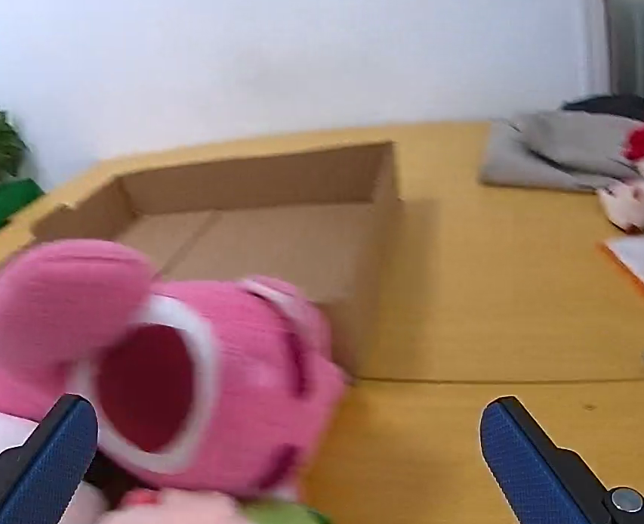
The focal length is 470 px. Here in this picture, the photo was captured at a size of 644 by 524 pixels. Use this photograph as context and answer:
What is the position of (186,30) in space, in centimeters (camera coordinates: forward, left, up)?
(100.0, 32.3, 56.5)

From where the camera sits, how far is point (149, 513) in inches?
6.97

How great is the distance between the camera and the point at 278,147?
99.6 cm

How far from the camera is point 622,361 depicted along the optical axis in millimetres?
307

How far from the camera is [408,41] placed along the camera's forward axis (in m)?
0.918

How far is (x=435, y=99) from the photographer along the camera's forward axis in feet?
3.191

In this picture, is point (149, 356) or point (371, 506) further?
point (371, 506)

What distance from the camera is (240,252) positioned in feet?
1.824

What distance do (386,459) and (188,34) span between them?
1.059 meters

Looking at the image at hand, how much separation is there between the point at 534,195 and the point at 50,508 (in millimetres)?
640

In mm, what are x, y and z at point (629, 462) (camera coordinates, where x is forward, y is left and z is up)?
(231, -200, -126)

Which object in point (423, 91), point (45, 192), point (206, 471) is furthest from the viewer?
point (45, 192)

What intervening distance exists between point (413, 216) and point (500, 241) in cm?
12.9

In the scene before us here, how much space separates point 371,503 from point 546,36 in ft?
3.192

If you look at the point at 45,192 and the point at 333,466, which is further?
the point at 45,192

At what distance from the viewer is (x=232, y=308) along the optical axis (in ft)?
0.698

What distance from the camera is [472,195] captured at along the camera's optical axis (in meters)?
0.619

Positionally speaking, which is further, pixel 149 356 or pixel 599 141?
pixel 599 141

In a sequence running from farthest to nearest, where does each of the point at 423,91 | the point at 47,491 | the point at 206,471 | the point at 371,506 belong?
the point at 423,91 → the point at 371,506 → the point at 206,471 → the point at 47,491

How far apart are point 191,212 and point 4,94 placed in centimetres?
107.6

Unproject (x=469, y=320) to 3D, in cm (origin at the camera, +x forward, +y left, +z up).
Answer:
(38.9, -12.9, -5.1)

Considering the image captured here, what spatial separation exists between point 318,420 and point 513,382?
6.69 inches

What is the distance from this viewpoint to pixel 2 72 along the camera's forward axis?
1.157m
